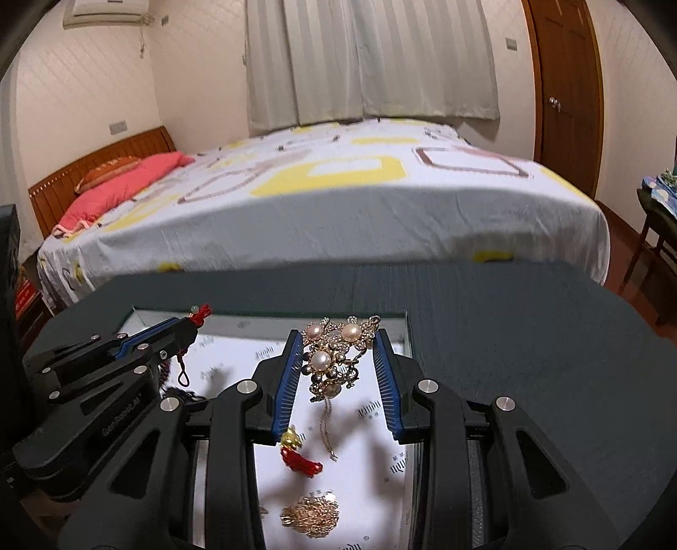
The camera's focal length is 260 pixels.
<question>Quick one: depth of the spot at [195, 168]? Answer in centimetres. Spell it out.</question>
<answer>One hundred five centimetres</answer>
<question>Quick one: depth of the tray near [250, 338]? Answer in centimetres. Spell it out.</question>
<answer>Twenty-four centimetres</answer>
<question>Quick one: depth of the pearl brooch near [337, 359]? Answer in centimetres. Spell it out.</question>
<answer>Twelve centimetres</answer>
<question>Quick one: depth of the gold-and-red charm near [298, 453]? Answer in centimetres. Spell it out.</question>
<answer>Fifteen centimetres</answer>
<question>Quick one: depth of the spot at [217, 160]? Answer in centimetres. Spell it out.</question>
<answer>One hundred five centimetres</answer>
<question>Quick one: depth of the spot at [438, 182]? Answer in centimetres. Spell it out.</question>
<answer>Thirty-three centimetres</answer>
<question>What's the depth to the spot at [229, 99]? Answer in centimetres. Spell it out.</question>
<answer>One hundred forty-nine centimetres</answer>
<question>Estimate the camera's range to the spot at [190, 131]. Answer in centimetres. Spell it out.</question>
<answer>One hundred sixty-five centimetres</answer>
